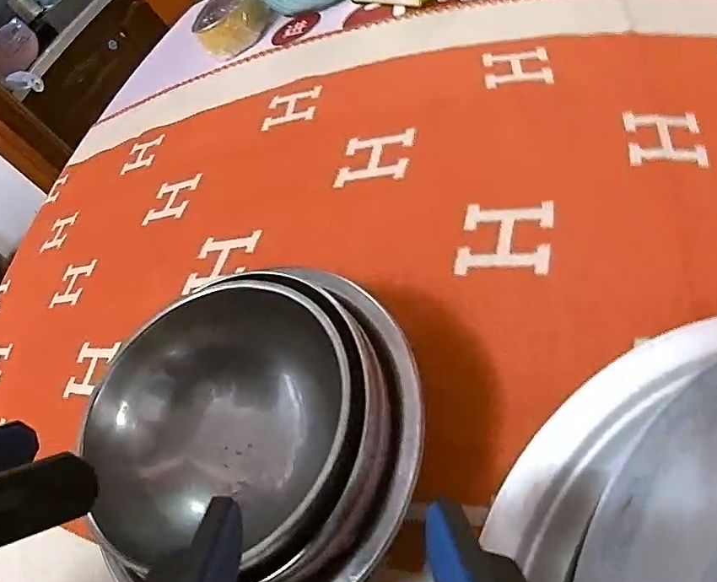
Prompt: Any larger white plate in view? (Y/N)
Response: Y

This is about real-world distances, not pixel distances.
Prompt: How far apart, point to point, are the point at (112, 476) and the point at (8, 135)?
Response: Around 51.0 inches

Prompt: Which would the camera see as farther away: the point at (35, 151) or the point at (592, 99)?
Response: The point at (35, 151)

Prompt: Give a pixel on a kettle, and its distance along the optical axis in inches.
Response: Kettle not found

